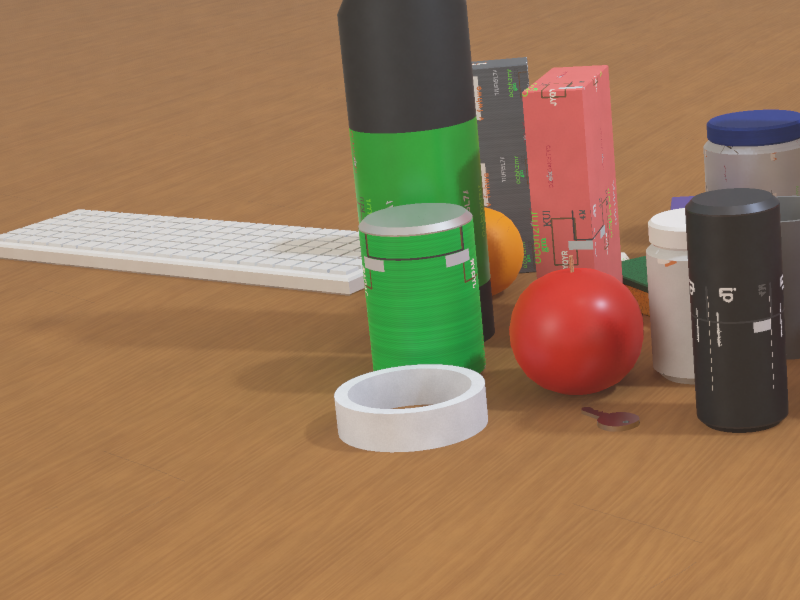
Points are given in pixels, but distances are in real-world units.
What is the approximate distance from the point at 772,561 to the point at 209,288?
70.8 centimetres

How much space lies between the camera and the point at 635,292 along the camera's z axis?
130.5cm

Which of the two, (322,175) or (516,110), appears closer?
(516,110)

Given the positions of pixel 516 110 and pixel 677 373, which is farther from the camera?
pixel 516 110

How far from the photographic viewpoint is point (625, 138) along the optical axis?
1.931m

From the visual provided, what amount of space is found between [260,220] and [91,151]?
51.5 centimetres

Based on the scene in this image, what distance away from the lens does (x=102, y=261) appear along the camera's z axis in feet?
5.210

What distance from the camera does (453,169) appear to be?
1235mm

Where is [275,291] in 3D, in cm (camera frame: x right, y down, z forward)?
(-9.9, -0.7, 146.6)

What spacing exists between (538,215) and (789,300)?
0.575 ft

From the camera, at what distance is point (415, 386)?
1158 mm

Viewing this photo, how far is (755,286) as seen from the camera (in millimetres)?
1030

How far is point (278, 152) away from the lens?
204.6 cm

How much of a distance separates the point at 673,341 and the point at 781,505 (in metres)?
0.208

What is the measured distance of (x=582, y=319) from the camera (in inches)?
43.66

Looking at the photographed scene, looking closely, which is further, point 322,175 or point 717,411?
point 322,175

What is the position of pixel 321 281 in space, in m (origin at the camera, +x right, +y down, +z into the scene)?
(-0.062, -0.015, 1.442)
